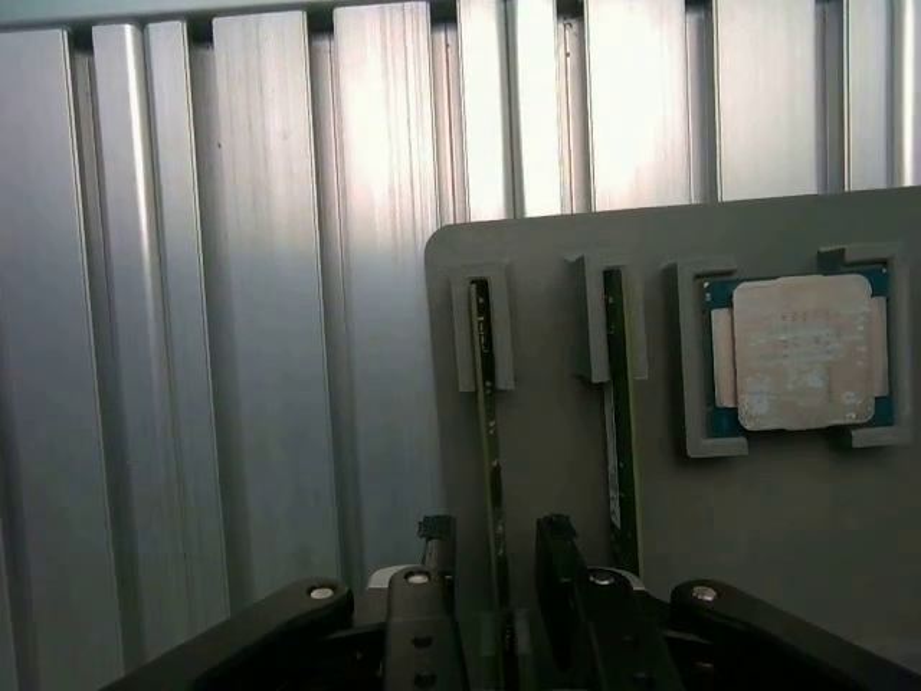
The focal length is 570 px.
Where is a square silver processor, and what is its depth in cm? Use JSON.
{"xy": [799, 353], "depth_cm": 16.0}
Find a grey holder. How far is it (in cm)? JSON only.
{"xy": [806, 577], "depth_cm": 17.6}
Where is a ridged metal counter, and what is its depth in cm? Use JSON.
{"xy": [218, 362], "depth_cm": 19.0}
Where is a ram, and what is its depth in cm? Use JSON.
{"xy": [488, 418], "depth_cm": 16.2}
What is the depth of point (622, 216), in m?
0.175
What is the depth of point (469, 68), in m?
0.181
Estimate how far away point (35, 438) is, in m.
0.193
